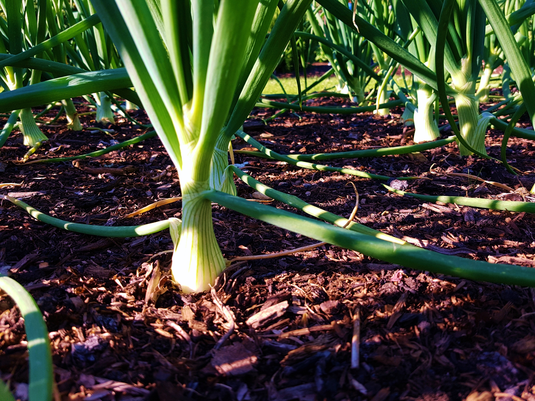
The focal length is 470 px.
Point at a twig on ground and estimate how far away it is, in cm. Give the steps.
Location: (226, 316)
Edge pixels: (218, 280), (226, 340)
Size in pixels = √((226 - 218)² + (340 - 280)²) = 61 px
Actual size ≈ 5.4 cm
Distance from the camera = focal length × actual size / size in pixels = 470 × 5.4 / 61 = 41.6 cm
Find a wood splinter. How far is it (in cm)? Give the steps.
Location: (356, 339)
Edge pixels: (354, 368), (357, 307)
Size in pixels = √((357 - 354)² + (368 - 307)²) = 61 px
Actual size ≈ 5.1 cm
Distance from the camera = focal length × actual size / size in pixels = 470 × 5.1 / 61 = 39.3 cm
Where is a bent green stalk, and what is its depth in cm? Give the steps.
Location: (361, 152)
Edge pixels: (235, 152), (455, 139)
Size in pixels = √((455 - 235)² + (152 - 139)²) = 220 px
Actual size ≈ 32.5 cm
Distance from the camera = focal length × actual size / size in pixels = 470 × 32.5 / 220 = 69.4 cm
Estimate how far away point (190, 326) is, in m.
0.41
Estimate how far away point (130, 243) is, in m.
0.53
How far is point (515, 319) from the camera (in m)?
0.40
